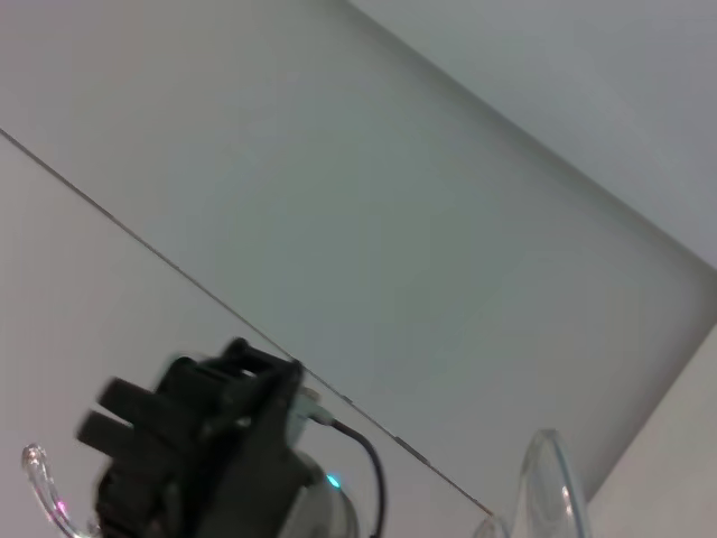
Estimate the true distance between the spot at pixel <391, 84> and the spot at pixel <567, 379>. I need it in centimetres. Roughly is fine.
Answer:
39
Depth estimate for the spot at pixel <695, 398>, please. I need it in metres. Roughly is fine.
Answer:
0.70
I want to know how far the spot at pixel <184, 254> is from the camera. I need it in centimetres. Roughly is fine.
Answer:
76
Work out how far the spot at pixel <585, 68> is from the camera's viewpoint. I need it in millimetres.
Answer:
596
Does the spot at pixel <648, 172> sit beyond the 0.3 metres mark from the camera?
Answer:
Yes.
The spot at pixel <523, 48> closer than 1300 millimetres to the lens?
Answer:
Yes.
